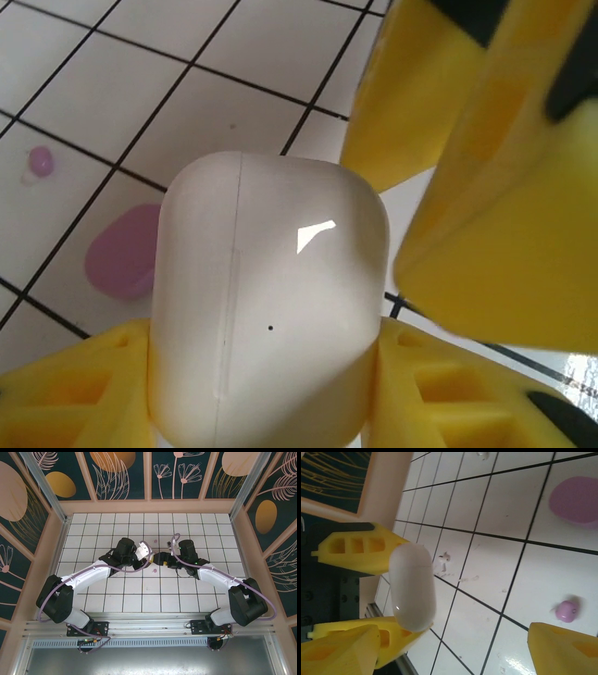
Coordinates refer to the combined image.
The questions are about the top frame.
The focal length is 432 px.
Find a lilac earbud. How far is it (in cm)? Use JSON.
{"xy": [41, 160], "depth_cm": 29.8}
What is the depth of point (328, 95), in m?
0.30
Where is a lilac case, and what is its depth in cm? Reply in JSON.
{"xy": [125, 252], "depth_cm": 24.1}
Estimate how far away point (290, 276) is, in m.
0.07
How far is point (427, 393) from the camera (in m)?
0.07
